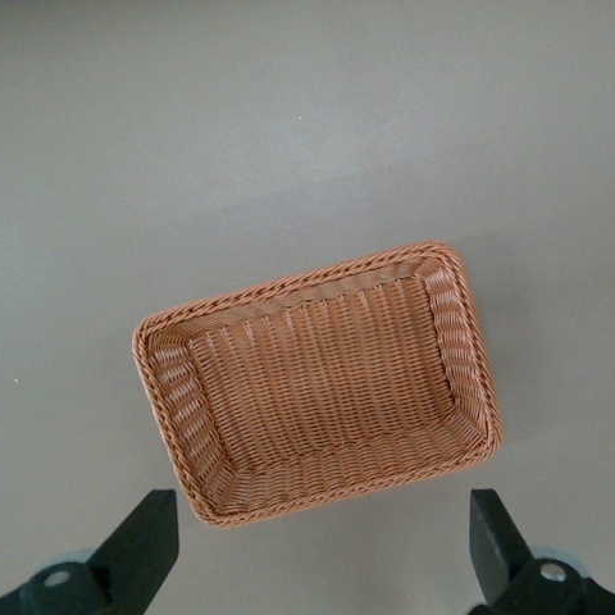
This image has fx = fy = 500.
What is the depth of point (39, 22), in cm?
50.1
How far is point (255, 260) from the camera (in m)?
0.546
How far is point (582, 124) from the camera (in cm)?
53.0
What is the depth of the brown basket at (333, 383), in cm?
51.7
